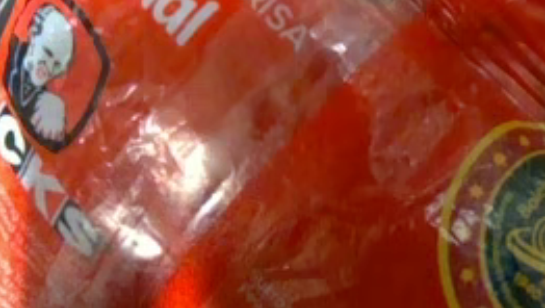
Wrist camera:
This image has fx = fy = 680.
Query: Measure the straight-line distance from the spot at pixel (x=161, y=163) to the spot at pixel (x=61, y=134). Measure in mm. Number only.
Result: 12
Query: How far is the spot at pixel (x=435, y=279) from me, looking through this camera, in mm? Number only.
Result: 66
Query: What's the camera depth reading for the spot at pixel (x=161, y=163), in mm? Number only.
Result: 73
